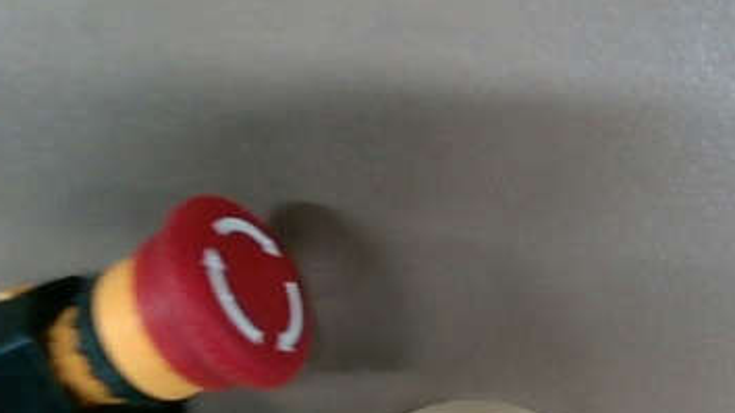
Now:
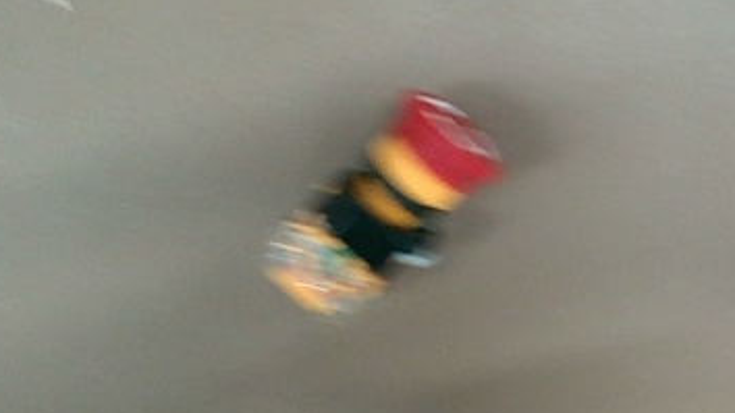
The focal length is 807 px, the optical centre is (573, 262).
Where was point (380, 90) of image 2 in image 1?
[174, 162]
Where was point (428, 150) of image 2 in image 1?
[162, 310]
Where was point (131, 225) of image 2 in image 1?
out of view
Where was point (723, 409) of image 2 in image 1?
out of view
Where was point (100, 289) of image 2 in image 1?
out of view
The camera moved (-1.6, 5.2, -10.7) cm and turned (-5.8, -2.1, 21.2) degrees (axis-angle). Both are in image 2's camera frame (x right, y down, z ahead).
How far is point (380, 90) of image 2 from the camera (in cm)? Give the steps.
Same point in image 1: (174, 162)
Lens distortion: small
With the camera's turn undone = (174, 162) rotated by (5.8, 2.1, -21.2) degrees = (183, 228)
Shift in x = 183 - 380 = -197 px
Pixels from centre = 183 - 573 = -390 px
Depth = (focal length × move right - pixels from centre × move ahead) / shift = (807 × (-1.6) - (-390) × (-10.7)) / (-197) = (-1291.2 - 4173) / (-197) = -5464.2 / (-197) = 27.7 cm
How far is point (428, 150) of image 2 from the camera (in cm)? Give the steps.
Same point in image 1: (162, 310)
Lens distortion: small
With the camera's turn undone = (162, 310) rotated by (5.8, 2.1, -21.2) degrees = (231, 366)
Shift in y = 366 - 150 = 216 px
Pixels from centre = 366 - 262 = 104 px
Depth = (focal length × move down - pixels from centre × move ahead) / shift = (807 × 5.2 - 104 × (-10.7)) / 216 = (4196.4 - (-1112.8)) / 216 = 5309.2 / 216 = 24.6 cm
